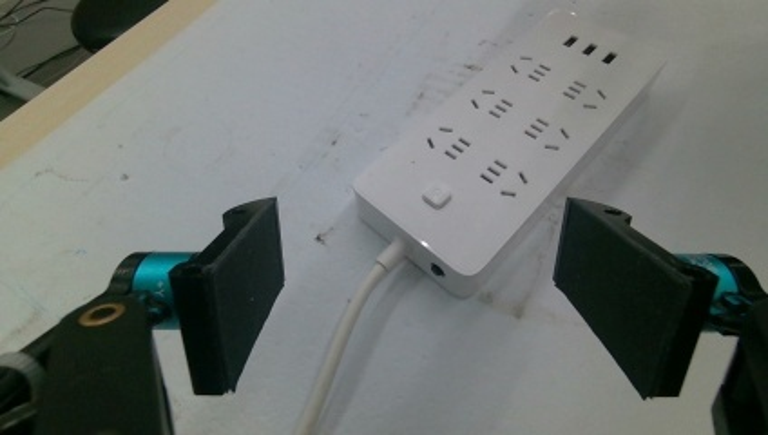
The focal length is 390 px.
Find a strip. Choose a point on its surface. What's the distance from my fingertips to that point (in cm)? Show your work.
Where the fingertips would meet: pixel (417, 243), depth ~ 11.4 cm
Strip: pixel (506, 136), depth ~ 22.9 cm
Forward = object depth - fingertip depth = 22.9 - 11.4 = 11.5 cm
Right of the fingertips ~ 6.2 cm
Down from the fingertips ~ -5.5 cm
Straight-line distance = sqrt(forward**2 + right**2 + down**2) = sqrt(11.5**2 + 6.2**2 + (-5.5)**2) = 14.2 cm
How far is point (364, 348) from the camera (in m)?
0.20
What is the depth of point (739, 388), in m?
0.06
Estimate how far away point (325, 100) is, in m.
0.30
